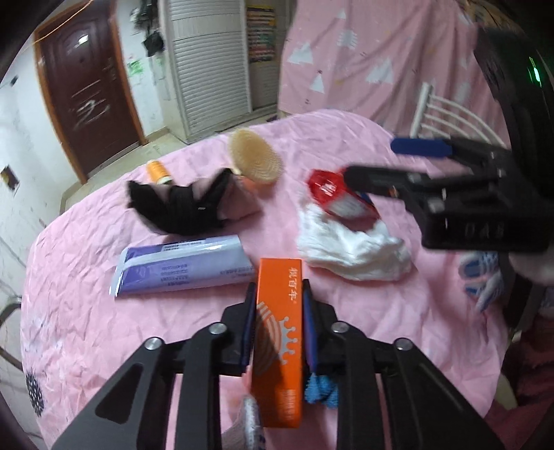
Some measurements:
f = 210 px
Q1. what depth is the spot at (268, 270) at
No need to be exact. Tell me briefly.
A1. 11cm or so.

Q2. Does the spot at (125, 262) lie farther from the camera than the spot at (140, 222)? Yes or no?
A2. No

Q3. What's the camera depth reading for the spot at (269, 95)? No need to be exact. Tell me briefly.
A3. 201cm or so.

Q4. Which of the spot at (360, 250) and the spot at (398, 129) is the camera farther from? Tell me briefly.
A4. The spot at (398, 129).

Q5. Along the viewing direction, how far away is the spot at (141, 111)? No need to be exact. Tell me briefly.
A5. About 162cm from the camera.

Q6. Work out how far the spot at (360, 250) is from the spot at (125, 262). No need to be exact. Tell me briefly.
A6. 17cm or so.

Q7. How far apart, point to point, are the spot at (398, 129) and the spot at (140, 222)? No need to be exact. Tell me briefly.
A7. It's about 140cm.

